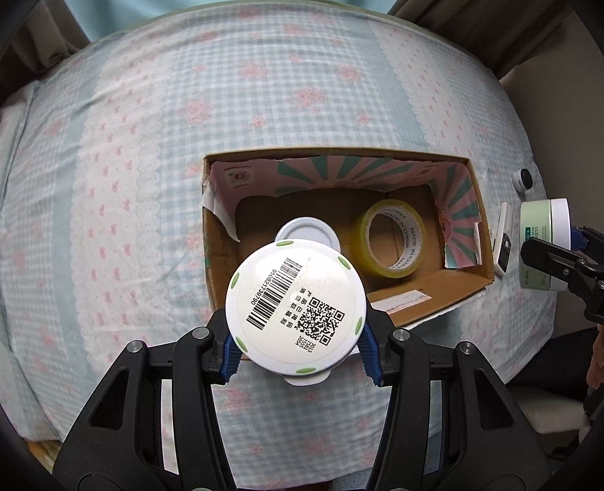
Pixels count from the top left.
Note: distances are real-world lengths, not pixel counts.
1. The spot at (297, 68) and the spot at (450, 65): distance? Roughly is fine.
46 centimetres
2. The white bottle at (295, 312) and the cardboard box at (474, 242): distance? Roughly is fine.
28 centimetres
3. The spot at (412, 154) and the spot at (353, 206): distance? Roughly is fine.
10 centimetres
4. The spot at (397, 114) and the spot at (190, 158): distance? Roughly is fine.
33 centimetres
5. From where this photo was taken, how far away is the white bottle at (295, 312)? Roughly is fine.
8 centimetres
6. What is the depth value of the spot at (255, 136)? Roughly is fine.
29 centimetres
